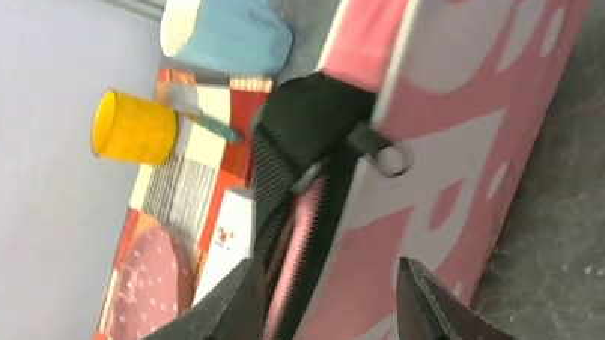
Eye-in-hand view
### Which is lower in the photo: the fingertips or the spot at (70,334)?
the spot at (70,334)

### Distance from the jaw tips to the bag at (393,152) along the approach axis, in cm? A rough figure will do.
4 cm

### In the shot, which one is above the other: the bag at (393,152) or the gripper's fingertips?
the bag at (393,152)

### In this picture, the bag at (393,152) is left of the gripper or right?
right

